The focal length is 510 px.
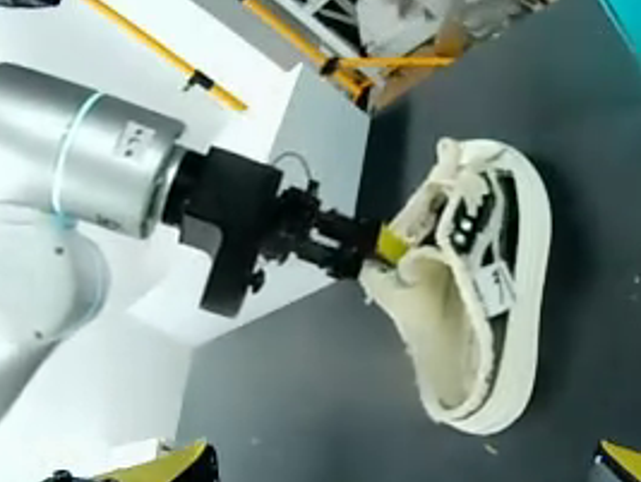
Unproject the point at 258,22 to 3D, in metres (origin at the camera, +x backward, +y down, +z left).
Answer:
(-2.283, -1.047, 0.330)

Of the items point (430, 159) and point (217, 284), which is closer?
point (217, 284)

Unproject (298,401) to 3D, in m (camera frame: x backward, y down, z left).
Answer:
(-0.541, 0.176, 0.027)

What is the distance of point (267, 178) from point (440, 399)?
0.667 ft

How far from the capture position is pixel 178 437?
746mm

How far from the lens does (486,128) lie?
1.724 feet

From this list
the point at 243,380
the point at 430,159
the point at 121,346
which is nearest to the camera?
the point at 430,159

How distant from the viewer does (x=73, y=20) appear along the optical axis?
1.792 metres

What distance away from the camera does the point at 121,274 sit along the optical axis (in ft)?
5.398

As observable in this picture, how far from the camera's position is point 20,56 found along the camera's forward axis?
1614mm

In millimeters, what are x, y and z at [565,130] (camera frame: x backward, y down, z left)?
(-429, -108, -225)

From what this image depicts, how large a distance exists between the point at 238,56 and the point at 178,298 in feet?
5.966

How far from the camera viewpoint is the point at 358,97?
7.905 ft

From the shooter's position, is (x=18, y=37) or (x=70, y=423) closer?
(x=70, y=423)

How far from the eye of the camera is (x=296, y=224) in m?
0.378

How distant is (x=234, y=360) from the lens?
27.85 inches

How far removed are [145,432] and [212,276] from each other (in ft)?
4.565

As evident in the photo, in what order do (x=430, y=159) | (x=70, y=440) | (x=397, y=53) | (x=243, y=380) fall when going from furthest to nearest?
1. (x=397, y=53)
2. (x=70, y=440)
3. (x=243, y=380)
4. (x=430, y=159)

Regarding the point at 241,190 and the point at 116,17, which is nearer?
the point at 241,190

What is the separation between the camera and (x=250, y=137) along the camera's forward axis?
80.9 cm

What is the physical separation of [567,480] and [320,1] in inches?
97.88

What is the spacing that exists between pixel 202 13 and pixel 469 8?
1.191 metres

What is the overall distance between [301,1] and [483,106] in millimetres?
2159
